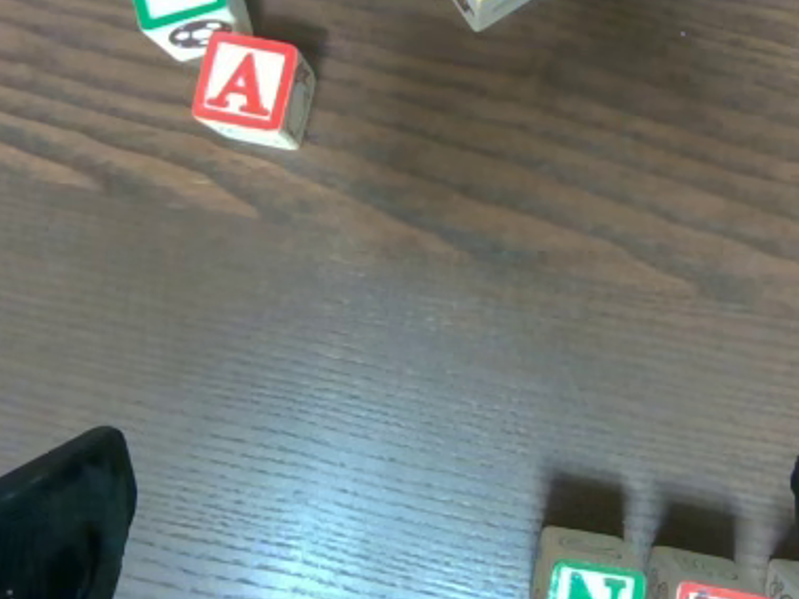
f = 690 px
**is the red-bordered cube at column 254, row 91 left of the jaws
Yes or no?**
yes

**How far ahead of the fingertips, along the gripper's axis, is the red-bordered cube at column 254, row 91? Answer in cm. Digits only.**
14.8

